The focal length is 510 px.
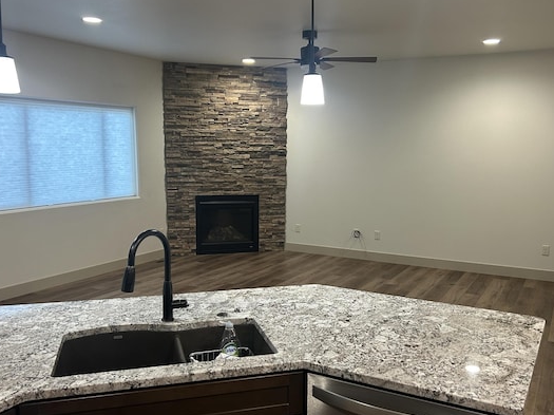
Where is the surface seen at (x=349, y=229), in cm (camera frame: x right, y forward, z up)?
(103, 716, -31)

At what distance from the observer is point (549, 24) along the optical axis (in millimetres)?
4437

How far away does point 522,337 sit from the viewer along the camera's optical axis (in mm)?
1833

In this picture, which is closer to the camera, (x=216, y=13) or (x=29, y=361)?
(x=29, y=361)

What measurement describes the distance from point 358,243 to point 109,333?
5.49 meters

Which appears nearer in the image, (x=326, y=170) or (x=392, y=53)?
(x=392, y=53)

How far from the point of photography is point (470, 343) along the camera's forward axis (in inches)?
69.0

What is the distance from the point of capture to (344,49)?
5646 millimetres

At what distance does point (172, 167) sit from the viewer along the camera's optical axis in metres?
7.03

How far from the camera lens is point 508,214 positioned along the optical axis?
608cm

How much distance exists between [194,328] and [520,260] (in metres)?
5.25

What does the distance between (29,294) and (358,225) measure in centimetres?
419

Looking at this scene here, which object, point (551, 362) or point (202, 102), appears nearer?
point (551, 362)

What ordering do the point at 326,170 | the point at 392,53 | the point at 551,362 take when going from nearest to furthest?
the point at 551,362
the point at 392,53
the point at 326,170

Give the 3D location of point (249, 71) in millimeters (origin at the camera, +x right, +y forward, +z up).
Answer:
(-387, 7183, 1922)

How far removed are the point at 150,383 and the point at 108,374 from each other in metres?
0.14

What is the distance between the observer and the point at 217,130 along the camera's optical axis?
23.4 feet

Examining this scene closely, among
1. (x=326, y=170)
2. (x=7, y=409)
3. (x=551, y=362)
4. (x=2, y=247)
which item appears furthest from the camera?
(x=326, y=170)

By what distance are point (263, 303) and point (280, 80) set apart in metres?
5.57

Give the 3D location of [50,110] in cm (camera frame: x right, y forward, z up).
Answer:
(-247, 555, 106)

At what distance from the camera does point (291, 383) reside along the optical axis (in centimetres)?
160

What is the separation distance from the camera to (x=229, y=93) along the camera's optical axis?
23.4ft

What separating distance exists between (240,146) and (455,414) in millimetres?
6109
